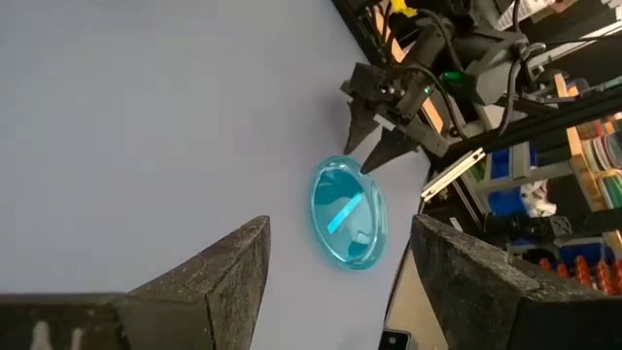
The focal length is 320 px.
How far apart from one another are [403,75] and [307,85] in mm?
138

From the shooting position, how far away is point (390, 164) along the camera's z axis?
55.6 cm

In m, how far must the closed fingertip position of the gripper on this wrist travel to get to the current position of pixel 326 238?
0.28

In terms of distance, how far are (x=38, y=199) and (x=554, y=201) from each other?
2.73 metres

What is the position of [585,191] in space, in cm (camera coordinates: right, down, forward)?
(165.4, 7.9, 189.2)

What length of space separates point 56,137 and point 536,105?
66.0 cm

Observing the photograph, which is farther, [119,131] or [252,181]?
[252,181]

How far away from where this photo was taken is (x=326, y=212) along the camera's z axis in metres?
0.40

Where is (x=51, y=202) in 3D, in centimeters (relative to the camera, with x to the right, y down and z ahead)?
(-18.2, 1.7, 21.6)

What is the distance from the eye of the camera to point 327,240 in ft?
1.27

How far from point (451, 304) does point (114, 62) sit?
0.31 m

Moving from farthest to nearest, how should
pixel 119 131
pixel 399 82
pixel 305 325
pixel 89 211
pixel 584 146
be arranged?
1. pixel 584 146
2. pixel 399 82
3. pixel 305 325
4. pixel 119 131
5. pixel 89 211

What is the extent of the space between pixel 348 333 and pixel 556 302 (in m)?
0.36

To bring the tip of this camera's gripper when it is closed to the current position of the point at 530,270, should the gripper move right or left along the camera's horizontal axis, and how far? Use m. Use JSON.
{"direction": "right", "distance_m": 0.036}

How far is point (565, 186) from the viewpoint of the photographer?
215.8cm

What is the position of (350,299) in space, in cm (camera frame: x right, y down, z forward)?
(4.6, 15.3, 39.4)

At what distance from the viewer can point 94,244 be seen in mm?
227

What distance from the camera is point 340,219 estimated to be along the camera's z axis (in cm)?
42.0

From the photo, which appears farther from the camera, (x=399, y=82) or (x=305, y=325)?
(x=399, y=82)

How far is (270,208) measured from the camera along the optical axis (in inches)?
13.67

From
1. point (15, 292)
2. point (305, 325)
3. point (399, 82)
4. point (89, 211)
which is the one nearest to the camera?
point (15, 292)

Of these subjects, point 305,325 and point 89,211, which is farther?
point 305,325

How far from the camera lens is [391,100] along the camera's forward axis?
397 mm

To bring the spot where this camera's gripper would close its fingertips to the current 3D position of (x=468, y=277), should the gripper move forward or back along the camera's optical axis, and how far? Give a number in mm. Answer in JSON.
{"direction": "back", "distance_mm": 36}

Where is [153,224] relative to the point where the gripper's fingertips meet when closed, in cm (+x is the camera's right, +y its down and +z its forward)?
(-14.3, 1.9, 14.9)

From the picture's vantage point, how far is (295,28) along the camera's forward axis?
0.47 metres

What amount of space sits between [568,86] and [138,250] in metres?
3.40
